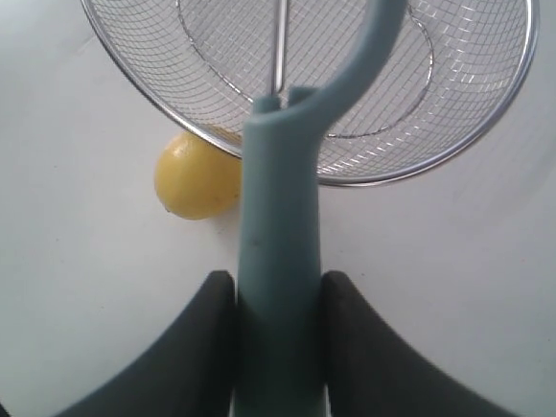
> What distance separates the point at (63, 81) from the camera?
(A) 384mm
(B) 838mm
A
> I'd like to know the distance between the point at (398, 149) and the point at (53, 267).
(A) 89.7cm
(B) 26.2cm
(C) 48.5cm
B
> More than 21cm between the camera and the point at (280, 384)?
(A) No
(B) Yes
A
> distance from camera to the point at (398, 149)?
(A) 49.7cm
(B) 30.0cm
B
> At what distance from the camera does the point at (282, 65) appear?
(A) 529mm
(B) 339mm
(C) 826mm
B
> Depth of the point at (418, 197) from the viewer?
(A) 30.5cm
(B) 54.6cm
A
